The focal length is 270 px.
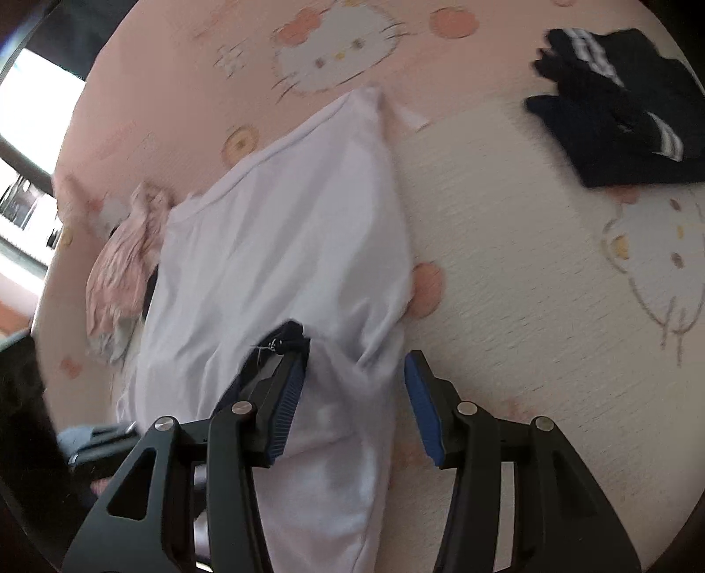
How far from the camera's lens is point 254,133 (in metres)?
0.317

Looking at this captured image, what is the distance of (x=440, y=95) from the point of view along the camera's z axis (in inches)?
8.13

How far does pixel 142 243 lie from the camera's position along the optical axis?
1.212 ft

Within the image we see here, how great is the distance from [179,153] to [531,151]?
1.628 feet

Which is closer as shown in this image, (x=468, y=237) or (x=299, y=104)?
(x=468, y=237)

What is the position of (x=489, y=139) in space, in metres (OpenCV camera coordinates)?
(0.107, -0.118, 0.167)

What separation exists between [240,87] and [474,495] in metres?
0.454

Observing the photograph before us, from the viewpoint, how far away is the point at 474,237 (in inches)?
5.85

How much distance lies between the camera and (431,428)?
3.02 inches

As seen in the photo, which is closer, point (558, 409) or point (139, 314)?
point (558, 409)

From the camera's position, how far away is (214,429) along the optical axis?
0.062m

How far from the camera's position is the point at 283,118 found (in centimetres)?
29.9

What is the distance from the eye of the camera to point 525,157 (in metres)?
0.146

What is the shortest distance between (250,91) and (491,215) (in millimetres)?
355

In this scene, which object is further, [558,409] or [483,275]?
[483,275]

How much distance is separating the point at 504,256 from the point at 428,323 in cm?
5.9

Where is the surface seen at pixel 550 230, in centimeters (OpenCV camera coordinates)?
(11.6, -3.6, 12.4)
